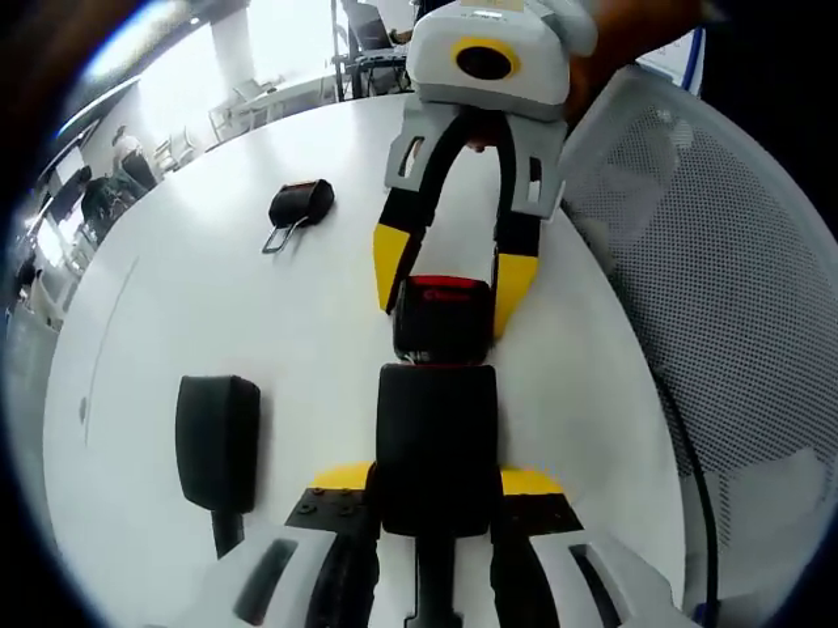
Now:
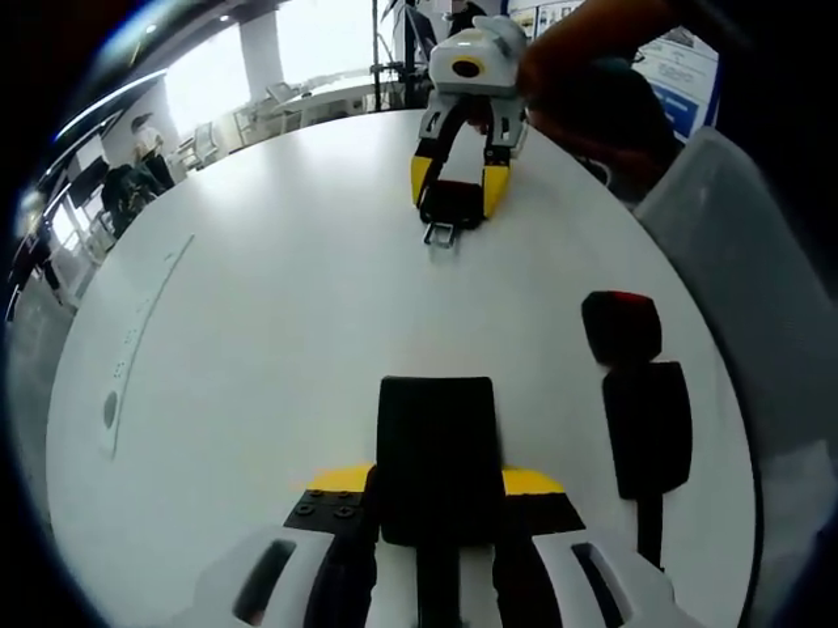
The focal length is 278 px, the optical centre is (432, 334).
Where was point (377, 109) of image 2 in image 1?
[341, 99]
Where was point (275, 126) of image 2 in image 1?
[248, 122]
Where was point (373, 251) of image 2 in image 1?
[237, 255]
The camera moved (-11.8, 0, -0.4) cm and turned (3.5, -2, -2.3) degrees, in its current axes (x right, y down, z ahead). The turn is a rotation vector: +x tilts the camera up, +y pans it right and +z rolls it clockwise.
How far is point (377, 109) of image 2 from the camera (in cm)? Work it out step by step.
In image 1: (341, 99)
Lens distortion: too large to triangulate
Depth ≈ 121.7 cm
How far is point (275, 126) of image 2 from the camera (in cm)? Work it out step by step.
In image 1: (248, 122)
Lens distortion: too large to triangulate
Depth ≈ 232.4 cm
